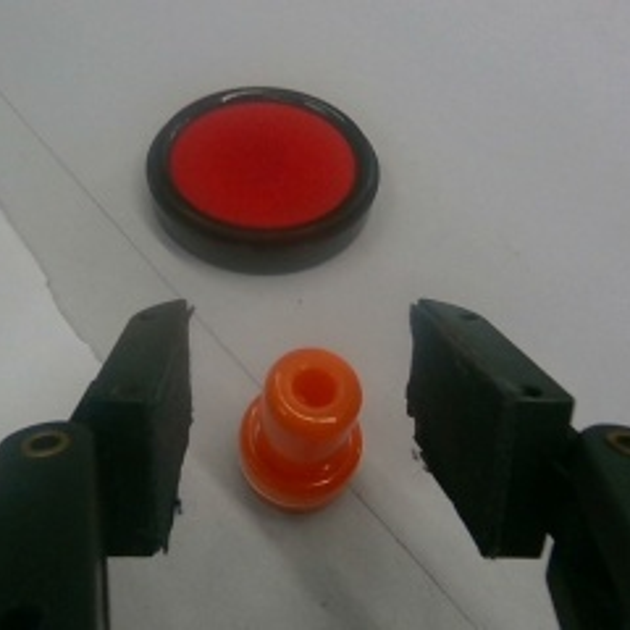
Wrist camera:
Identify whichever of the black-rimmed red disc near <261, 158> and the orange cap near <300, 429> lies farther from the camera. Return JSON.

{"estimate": "black-rimmed red disc"}

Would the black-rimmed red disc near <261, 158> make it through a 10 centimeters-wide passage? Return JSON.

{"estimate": true}

